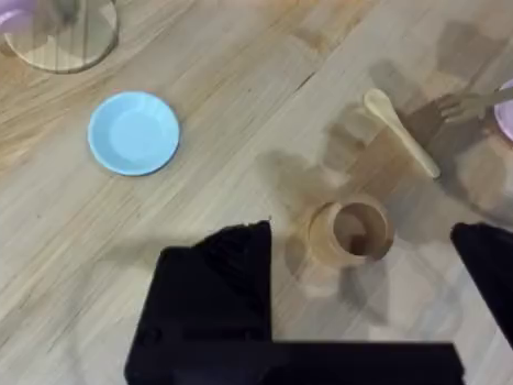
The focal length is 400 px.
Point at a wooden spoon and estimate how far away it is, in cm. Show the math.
Position in the image: (376, 100)
Opposite edges: (367, 92), (438, 167)
Span in pixels = sqrt((438 - 367)**2 + (167 - 92)**2) = 103 px
Real span ~ 10.4 cm
Depth = focal length * real span / span in pixels = 400 * 10.4 / 103 = 40.4 cm
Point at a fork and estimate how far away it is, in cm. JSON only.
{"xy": [464, 106], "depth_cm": 35.9}
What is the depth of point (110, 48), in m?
0.38
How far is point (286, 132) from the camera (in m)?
0.39
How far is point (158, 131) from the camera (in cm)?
36.8
